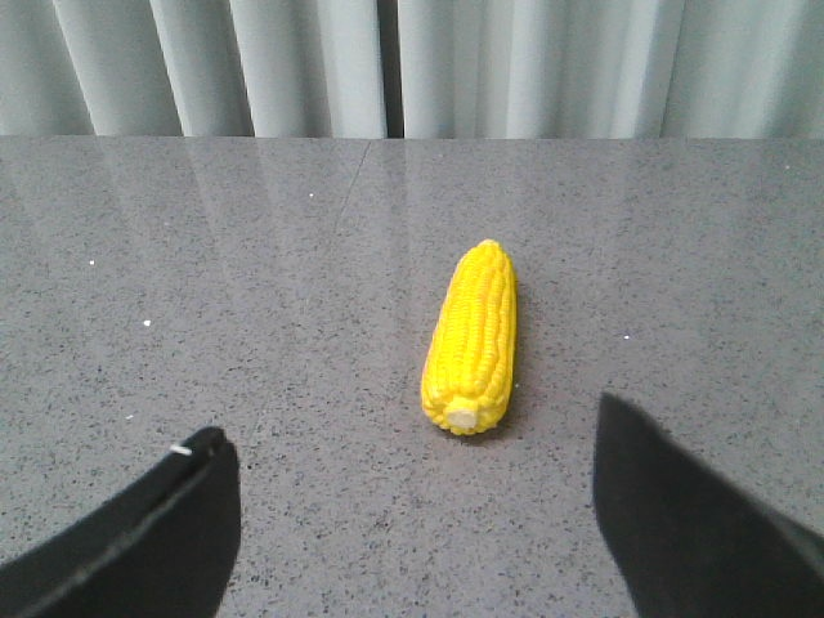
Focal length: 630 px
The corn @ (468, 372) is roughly 4.7 centimetres across.
